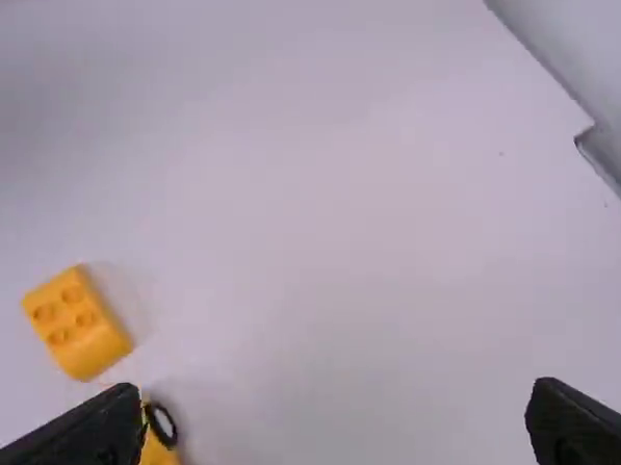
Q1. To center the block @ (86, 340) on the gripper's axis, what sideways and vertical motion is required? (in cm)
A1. 13.4 centimetres left; 6.4 centimetres down.

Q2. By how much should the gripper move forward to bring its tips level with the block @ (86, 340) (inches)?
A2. 4.1 inches.

